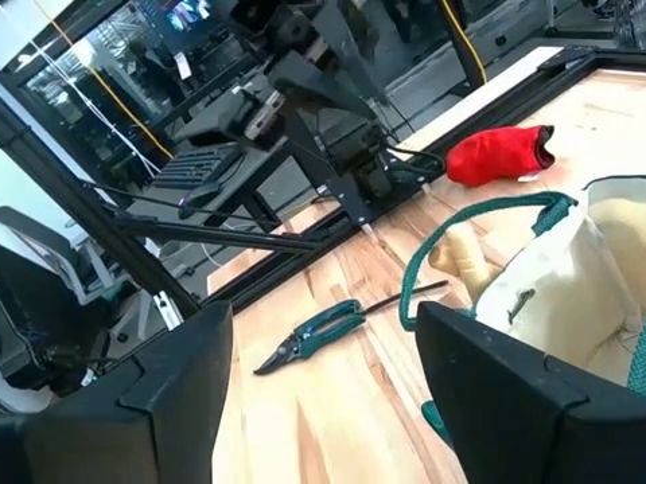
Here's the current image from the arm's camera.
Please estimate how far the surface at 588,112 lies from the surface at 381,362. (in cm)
43.7cm
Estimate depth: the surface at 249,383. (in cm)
54.8cm
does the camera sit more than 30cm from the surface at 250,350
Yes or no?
yes
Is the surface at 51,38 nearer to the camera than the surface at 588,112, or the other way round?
the surface at 588,112
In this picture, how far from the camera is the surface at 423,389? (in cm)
41.5cm
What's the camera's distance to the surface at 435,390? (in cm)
9.8cm
